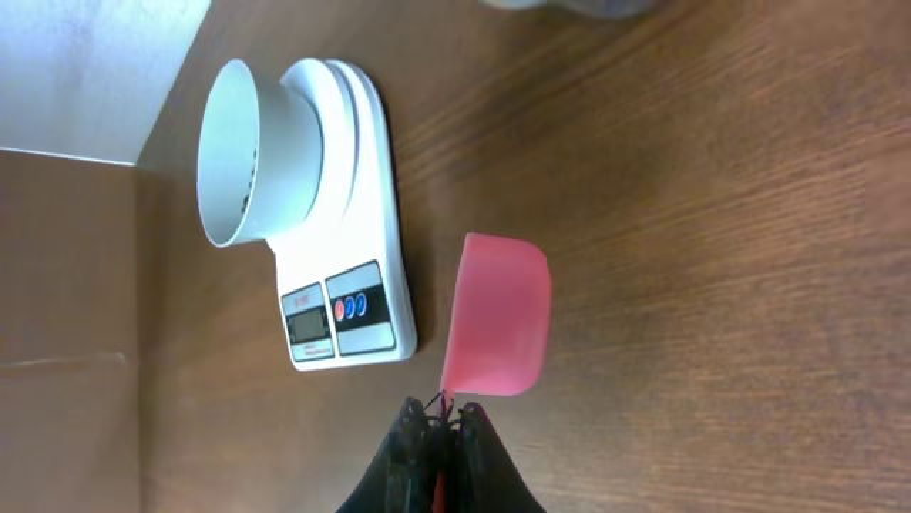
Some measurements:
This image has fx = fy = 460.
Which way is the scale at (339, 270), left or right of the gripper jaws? left
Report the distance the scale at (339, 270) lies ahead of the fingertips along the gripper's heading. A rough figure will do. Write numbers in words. twenty-one centimetres
